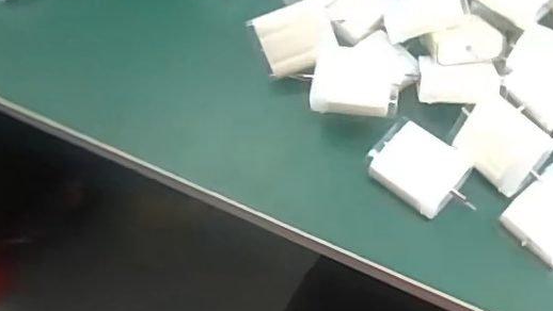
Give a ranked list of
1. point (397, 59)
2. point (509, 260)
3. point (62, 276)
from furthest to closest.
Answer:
point (62, 276) > point (397, 59) > point (509, 260)

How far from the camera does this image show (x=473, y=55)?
0.376 metres

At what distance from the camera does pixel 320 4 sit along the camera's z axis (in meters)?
0.398

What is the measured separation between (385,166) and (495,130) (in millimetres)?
66

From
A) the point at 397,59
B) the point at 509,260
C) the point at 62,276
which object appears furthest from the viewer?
the point at 62,276

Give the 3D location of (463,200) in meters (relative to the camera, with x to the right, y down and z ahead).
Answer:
(0.106, 0.026, 0.352)

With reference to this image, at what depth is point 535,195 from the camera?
1.136ft

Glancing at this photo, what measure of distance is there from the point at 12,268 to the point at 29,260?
3.1 centimetres

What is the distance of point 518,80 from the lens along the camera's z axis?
0.381m

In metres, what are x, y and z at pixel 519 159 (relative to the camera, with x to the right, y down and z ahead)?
(0.138, 0.002, 0.350)

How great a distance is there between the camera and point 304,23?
1.310 feet

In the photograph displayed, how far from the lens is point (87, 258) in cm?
124.2

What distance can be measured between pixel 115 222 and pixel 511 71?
0.997 metres

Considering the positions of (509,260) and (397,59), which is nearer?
(509,260)

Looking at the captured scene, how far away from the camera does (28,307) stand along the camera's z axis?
1195 millimetres

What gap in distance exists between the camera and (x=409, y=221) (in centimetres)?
36.2

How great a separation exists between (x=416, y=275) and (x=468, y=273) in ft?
0.093

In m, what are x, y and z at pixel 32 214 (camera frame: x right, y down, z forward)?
(-0.439, 0.107, 1.161)

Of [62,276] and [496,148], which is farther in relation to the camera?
[62,276]

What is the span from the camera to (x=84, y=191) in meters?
1.199

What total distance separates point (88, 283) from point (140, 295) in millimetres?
124

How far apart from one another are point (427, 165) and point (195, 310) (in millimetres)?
1127
